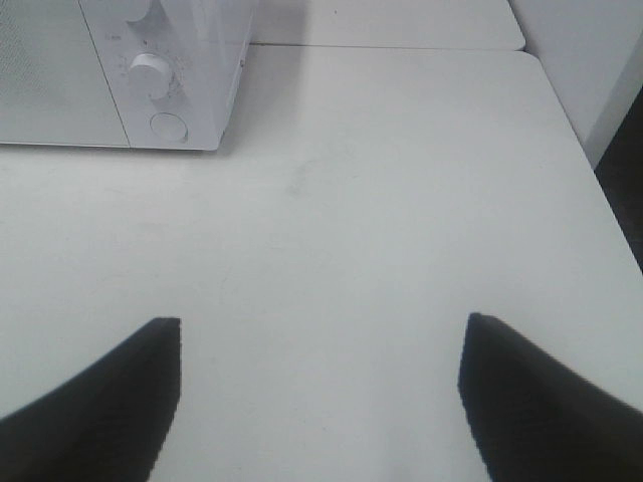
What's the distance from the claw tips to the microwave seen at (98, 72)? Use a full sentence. Distance from the claw tips to the microwave seen at (98, 72) is estimated at 43.1cm.
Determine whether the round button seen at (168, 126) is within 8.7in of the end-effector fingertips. No.
